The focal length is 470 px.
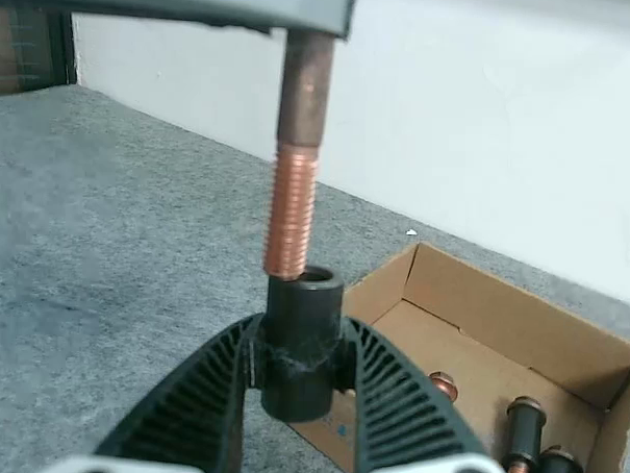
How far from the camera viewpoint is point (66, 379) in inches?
9.99

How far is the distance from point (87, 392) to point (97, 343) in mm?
37

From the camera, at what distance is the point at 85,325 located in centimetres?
29.0

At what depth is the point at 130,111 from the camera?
64.2 centimetres

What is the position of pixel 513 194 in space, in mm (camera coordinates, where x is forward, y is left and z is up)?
(423, -181, 38)

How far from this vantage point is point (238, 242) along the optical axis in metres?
0.397

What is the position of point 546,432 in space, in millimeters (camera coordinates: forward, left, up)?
(266, -132, -112)

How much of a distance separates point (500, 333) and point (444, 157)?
0.635 ft

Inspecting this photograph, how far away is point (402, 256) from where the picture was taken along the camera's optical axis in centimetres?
32.3

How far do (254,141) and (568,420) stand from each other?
0.428 metres

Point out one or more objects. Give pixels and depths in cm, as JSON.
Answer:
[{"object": "sleeve", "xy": [302, 347], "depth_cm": 11.1}]

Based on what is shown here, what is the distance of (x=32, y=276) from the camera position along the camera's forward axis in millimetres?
323

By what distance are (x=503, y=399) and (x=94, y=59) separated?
0.673m

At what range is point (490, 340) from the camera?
1.048 feet

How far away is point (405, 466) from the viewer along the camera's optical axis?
0.076m

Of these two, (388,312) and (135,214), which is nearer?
(388,312)

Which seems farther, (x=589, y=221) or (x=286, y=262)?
(x=589, y=221)

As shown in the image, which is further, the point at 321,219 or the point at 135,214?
the point at 321,219
